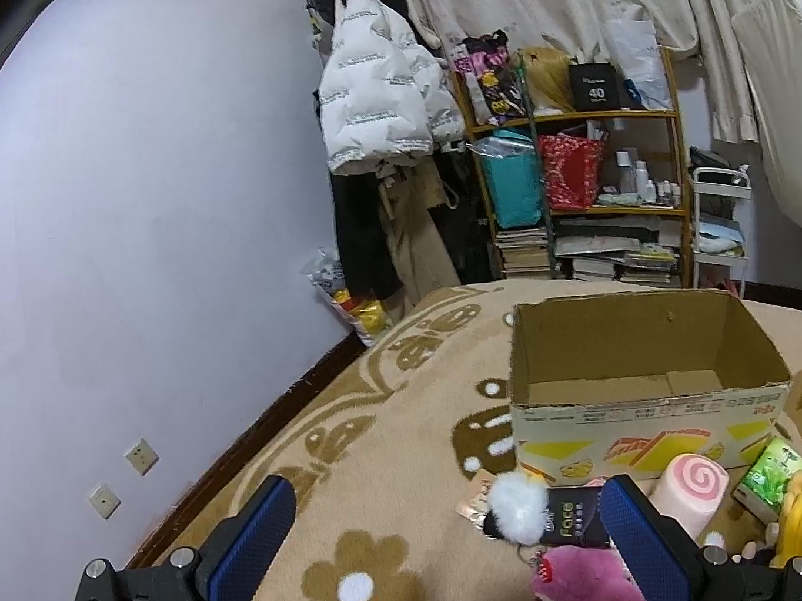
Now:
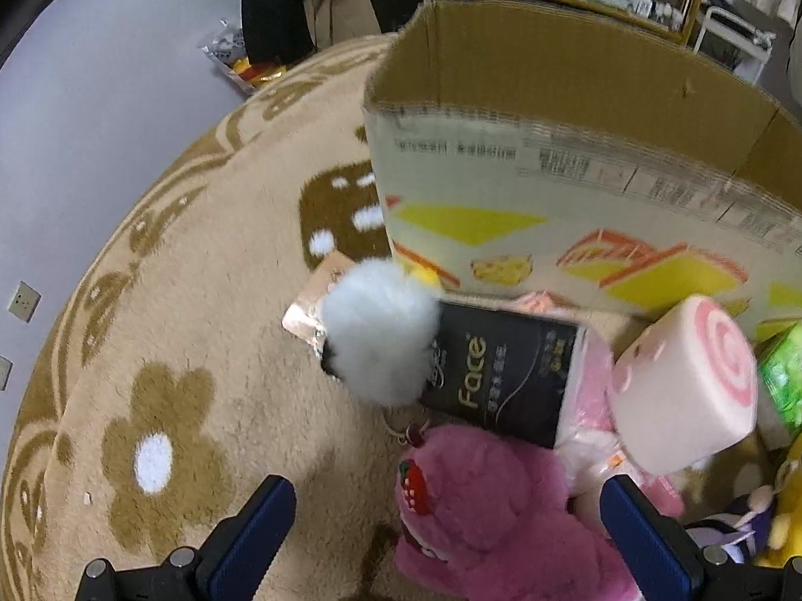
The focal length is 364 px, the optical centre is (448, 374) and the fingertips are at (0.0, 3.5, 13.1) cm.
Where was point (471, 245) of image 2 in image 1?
[559, 459]
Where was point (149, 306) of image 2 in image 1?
[348, 496]
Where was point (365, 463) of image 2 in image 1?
[510, 577]
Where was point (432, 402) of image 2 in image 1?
[547, 539]
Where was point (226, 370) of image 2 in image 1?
[418, 536]
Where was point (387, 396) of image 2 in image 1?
[524, 539]
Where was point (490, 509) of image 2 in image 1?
[584, 576]
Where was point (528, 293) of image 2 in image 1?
[592, 479]
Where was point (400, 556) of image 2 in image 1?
out of view
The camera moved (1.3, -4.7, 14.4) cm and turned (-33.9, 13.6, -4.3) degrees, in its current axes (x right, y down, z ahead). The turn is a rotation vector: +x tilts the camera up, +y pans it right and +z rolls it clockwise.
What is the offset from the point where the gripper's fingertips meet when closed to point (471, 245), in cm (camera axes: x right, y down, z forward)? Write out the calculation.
Match in image 1: (559, 459)
Lens distortion: small
Corrected for the turn = (559, 459) rotated by (33.9, -13.6, 4.3) degrees = (471, 241)
Disparity in y = 241 - 245 = -4 px, too small to triangulate
Depth ≈ 14.1 cm
Right of the camera ≈ 1.0 cm
Down from the camera ≈ -5.2 cm
Offset = (right, down, depth) - fingertips = (1.0, -5.2, 14.1) - (0.0, 3.5, 13.1) = (1.0, -8.7, 1.0) cm
Is that point where the fingertips would close? no
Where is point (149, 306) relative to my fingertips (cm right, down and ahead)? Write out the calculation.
Match in image 1: (348, 496)
Lens distortion: too large to triangulate
Depth ≈ 18.2 cm
Right of the camera ≈ -20.4 cm
Down from the camera ≈ -4.6 cm
Offset = (right, down, depth) - fingertips = (-20.4, -4.6, 18.2) - (0.0, 3.5, 13.1) = (-20.4, -8.1, 5.1) cm
Is that point where the fingertips would close? no
